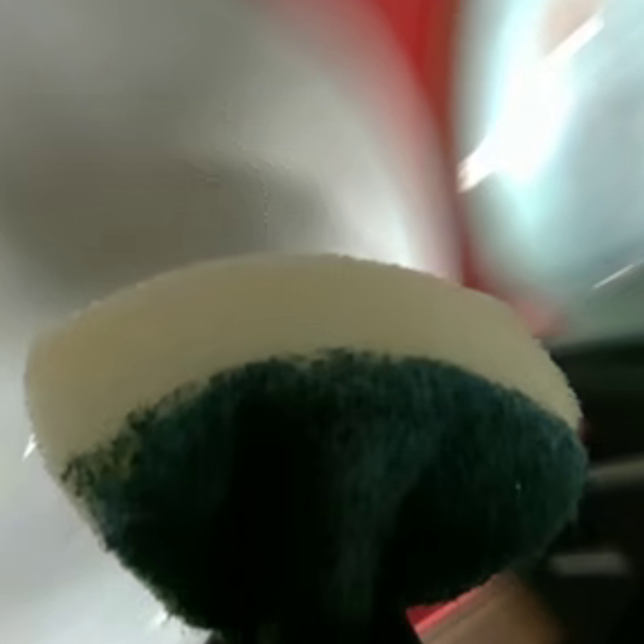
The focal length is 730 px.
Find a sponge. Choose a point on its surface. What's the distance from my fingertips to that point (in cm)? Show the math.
Where the fingertips would meet: pixel (310, 604), depth ≈ 9.5 cm
Sponge: pixel (304, 411), depth ≈ 6.5 cm
Forward = object depth - fingertip depth = 6.5 - 9.5 = -3.0 cm
Right of the fingertips ≈ 0.0 cm
Down from the fingertips ≈ -2.8 cm
Distance = √(forward² + right² + down²) = √((-3.0)² + 0.0² + (-2.8)²) = 4.1 cm
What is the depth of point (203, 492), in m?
0.066
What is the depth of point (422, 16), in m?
0.152
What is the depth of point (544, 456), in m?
0.074
